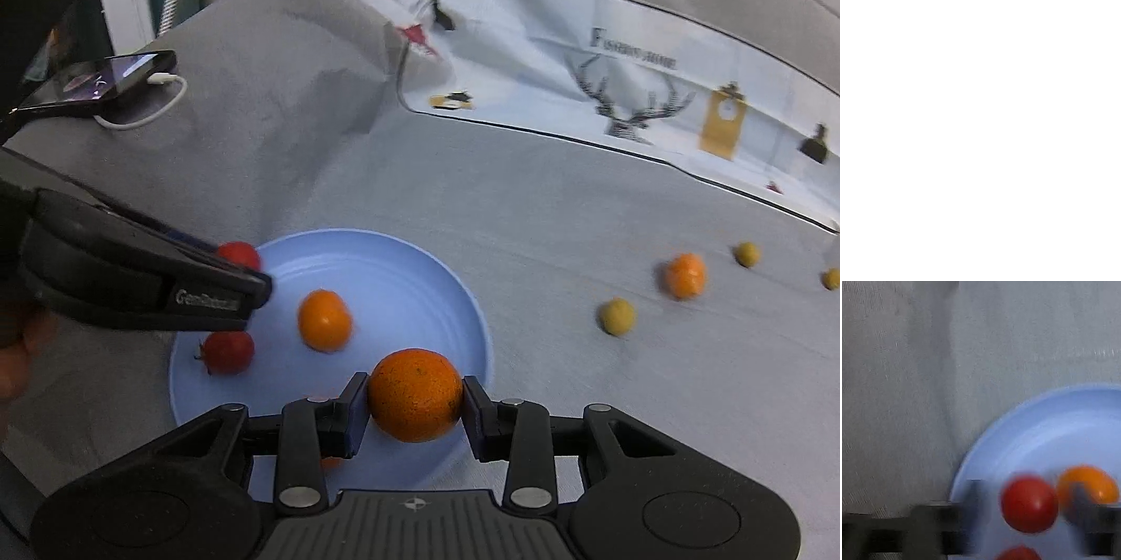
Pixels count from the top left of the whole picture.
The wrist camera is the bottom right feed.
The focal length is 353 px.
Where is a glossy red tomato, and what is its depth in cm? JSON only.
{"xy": [1029, 504], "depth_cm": 21.5}
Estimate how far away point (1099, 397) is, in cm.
26.0
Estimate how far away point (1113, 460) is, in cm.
24.6
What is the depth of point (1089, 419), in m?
0.260
